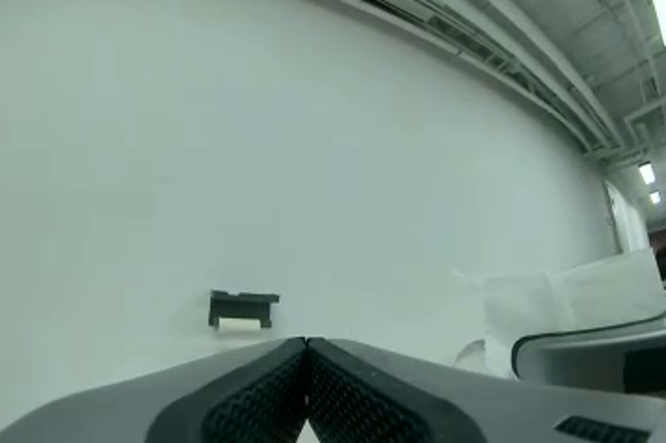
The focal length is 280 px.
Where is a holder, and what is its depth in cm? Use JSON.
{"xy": [242, 311], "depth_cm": 76.2}
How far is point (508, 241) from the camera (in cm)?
137.9
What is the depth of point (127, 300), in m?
0.672
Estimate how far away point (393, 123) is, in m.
1.236
